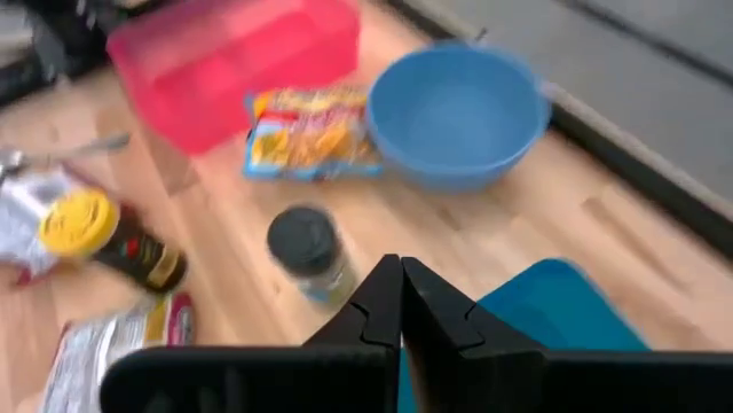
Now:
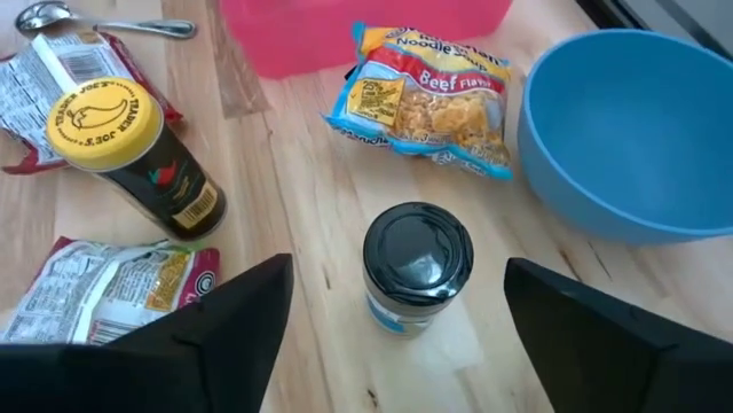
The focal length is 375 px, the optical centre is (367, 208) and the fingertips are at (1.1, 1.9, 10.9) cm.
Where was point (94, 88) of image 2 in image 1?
[65, 202]
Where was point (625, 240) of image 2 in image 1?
[476, 186]
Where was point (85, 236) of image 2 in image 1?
[84, 317]
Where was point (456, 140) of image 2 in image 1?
[336, 158]
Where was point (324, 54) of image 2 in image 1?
[231, 123]
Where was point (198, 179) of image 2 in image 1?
[157, 246]
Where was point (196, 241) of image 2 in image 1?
[169, 291]
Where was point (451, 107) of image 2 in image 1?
[326, 135]
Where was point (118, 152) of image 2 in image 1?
[94, 238]
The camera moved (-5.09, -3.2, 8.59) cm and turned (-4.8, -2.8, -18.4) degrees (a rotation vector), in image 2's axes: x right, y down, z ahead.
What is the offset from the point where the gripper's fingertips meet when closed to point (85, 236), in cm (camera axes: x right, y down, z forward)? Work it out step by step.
Same point in image 1: (84, 317)
Lens distortion: small
Without the rotation = (84, 317) rotated by (4.8, 2.8, 18.4) degrees = (100, 194)
Parallax in y = 194 − 236 = -42 px
Pixels from centre = 194 − 208 = -14 px
Depth = (focal length × move down − pixels from centre × move ahead) ÷ parallax = (375 × (-3.2) − (-14) × 8.59) ÷ (-42) = (-1200 − (-120.26)) ÷ (-42) = -1079.74 ÷ (-42) = 25.7 cm
Right of the camera ≈ -19.5 cm
Down from the camera ≈ 2.0 cm
Offset = (right, down, depth) − fingertips = (-19.5, 2.0, 25.7) − (1.1, 1.9, 10.9) = (-20.6, 0.1, 14.8) cm
Between the fingers? no
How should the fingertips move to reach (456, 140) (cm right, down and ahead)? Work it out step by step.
Same point in image 1: (336, 158)
Lens distortion: small
Without the rotation = (336, 158) rotated by (4.8, 2.8, 18.4) degrees = (376, 122)
Parallax in x = 376 − 456 = -80 px
Pixels from centre = 376 − 367 = 9 px
Depth = (focal length × move right − pixels from centre × move ahead) ÷ parallax = (375 × (-5.09) − 9 × 8.59) ÷ (-80) = (-1908.75 − 77.31) ÷ (-80) = -1986.06 ÷ (-80) = 24.8 cm
Right of the camera = (x − centre x) × depth ÷ focal length = (456 − 367) × 24.8 ÷ 375 = 5.9 cm
Down from the camera = (y − centre y) × depth ÷ focal length = (140 − 208) × 24.8 ÷ 375 = -4.5 cm
Offset = (right, down, depth) − fingertips = (5.9, -4.5, 24.8) − (1.1, 1.9, 10.9) = (4.8, -6.4, 13.9) cm
Between the fingers? no
